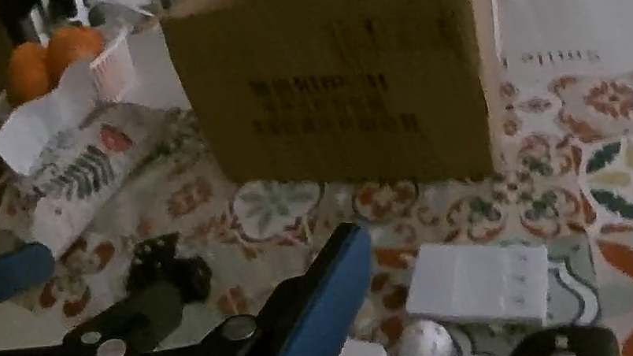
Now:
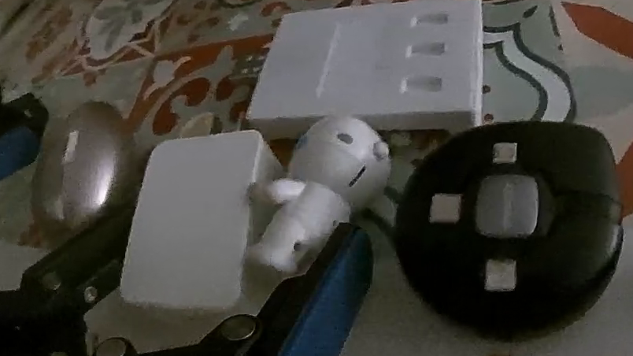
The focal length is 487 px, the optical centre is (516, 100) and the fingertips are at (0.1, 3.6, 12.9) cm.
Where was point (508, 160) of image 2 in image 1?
[563, 345]
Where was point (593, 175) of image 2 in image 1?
[605, 353]
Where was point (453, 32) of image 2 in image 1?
[530, 269]
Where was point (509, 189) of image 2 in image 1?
out of view
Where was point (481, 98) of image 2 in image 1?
[546, 307]
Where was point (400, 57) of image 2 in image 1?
[499, 283]
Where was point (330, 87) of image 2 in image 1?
[459, 298]
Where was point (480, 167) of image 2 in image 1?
[548, 348]
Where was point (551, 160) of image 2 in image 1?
[584, 345]
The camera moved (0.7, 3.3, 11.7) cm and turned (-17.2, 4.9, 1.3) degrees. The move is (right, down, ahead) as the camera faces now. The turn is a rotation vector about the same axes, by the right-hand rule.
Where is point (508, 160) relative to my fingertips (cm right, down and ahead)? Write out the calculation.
Match in image 1: (563, 345)
Lens distortion: too large to triangulate
Estimated depth ≈ 11.2 cm
Right of the camera = (x - centre x) × depth / focal length = (508 - 516) × 11.2 / 487 = -0.2 cm
Down from the camera = (y - centre y) × depth / focal length = (160 - 100) × 11.2 / 487 = 1.4 cm
From the fingertips = (right, down, depth) - fingertips = (-0.2, 1.4, 11.2) - (0.1, 3.6, 12.9) = (-0.3, -2.2, -1.7) cm
Between the fingers? no
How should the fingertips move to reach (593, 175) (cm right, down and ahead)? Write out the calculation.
Match in image 1: (605, 353)
Lens distortion: too large to triangulate
Estimated depth ≈ 11.0 cm
Right of the camera = (x - centre x) × depth / focal length = (593 - 516) × 11.0 / 487 = 1.7 cm
Down from the camera = (y - centre y) × depth / focal length = (175 - 100) × 11.0 / 487 = 1.7 cm
From the fingertips = (right, down, depth) - fingertips = (1.7, 1.7, 11.0) - (0.1, 3.6, 12.9) = (1.6, -1.9, -1.9) cm
Between the fingers? no
